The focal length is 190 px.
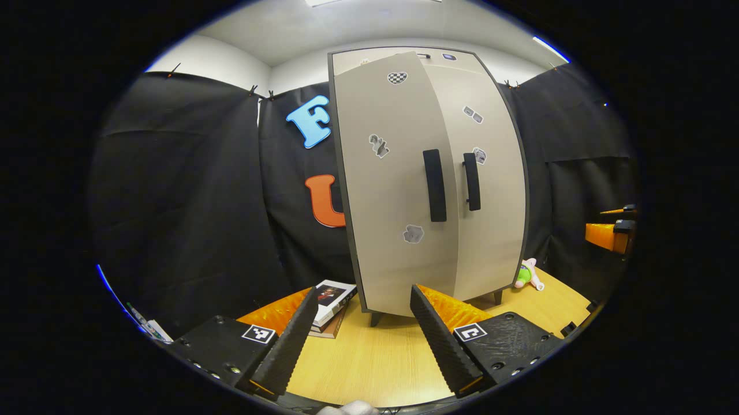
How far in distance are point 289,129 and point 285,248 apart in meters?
0.797

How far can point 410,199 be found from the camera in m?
0.355

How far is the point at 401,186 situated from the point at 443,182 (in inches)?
3.33

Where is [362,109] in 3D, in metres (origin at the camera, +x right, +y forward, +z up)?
(-0.014, 0.368, 0.262)

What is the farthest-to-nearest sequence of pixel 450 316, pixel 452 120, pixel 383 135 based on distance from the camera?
pixel 383 135 → pixel 452 120 → pixel 450 316

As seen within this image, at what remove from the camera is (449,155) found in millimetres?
300

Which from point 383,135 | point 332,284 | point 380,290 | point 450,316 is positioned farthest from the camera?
point 332,284

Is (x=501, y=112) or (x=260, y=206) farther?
(x=260, y=206)

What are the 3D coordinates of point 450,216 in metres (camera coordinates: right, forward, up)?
(0.151, 0.320, -0.015)

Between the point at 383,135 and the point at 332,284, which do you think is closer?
the point at 383,135

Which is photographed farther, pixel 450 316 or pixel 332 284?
pixel 332 284

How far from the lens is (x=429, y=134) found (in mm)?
311

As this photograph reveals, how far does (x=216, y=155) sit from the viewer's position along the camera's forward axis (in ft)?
2.043

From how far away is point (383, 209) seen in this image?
1.272 ft

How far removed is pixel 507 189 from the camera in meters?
0.319

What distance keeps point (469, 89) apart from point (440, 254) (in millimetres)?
426

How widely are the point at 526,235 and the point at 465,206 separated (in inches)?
9.02

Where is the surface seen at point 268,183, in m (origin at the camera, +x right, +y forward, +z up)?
(-0.560, 0.919, 0.164)

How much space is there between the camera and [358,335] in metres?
0.439

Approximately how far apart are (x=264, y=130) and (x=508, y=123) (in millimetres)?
1160

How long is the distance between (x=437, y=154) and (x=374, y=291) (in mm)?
399

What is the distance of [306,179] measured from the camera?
947mm

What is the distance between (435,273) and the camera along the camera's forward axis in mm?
352
